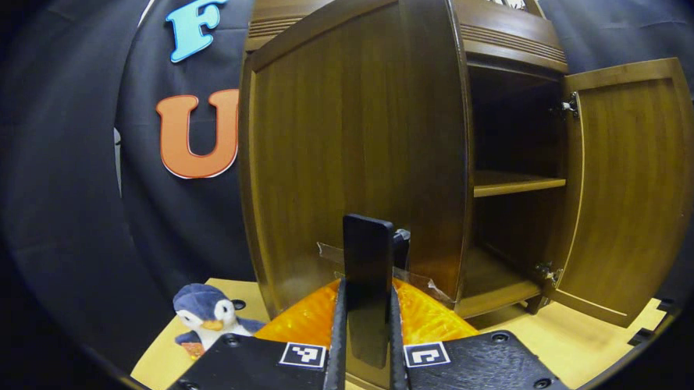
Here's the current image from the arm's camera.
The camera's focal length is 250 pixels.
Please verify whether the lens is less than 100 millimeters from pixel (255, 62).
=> No
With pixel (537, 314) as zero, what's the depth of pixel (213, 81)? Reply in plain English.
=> Close to 219 millimeters.
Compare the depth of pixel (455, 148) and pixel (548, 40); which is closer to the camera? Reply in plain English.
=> It looks like pixel (455, 148) is nearer.
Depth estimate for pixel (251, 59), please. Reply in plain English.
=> I'd say 251 millimeters.
